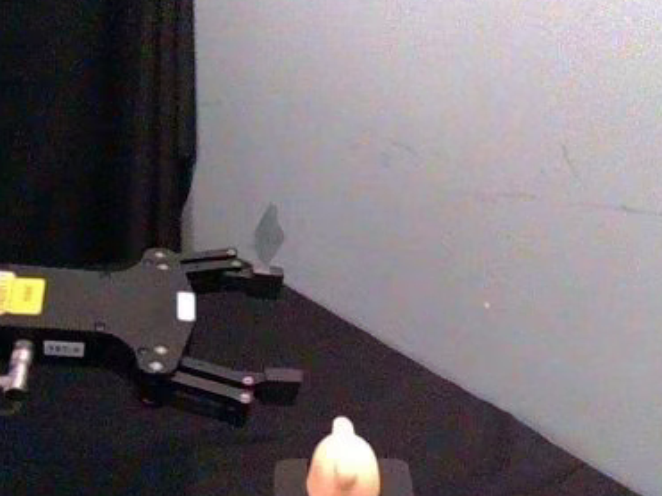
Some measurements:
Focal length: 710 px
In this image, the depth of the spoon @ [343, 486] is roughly 140 mm.
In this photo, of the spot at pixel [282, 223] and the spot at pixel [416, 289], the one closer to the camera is the spot at pixel [416, 289].
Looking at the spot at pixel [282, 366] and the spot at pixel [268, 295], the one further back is the spot at pixel [282, 366].
